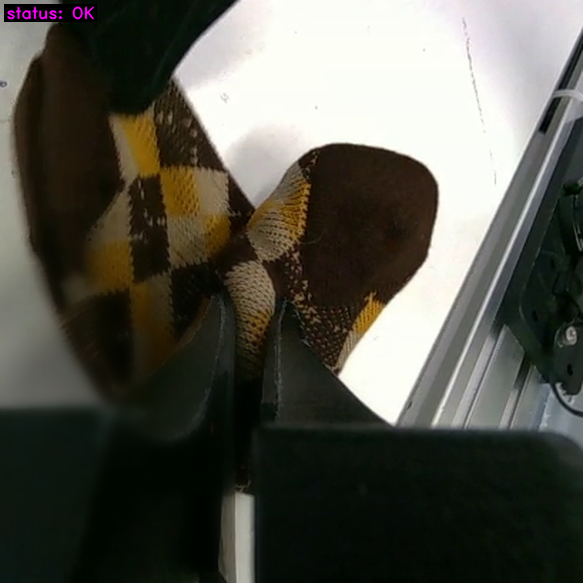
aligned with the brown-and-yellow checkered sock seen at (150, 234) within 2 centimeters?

No.

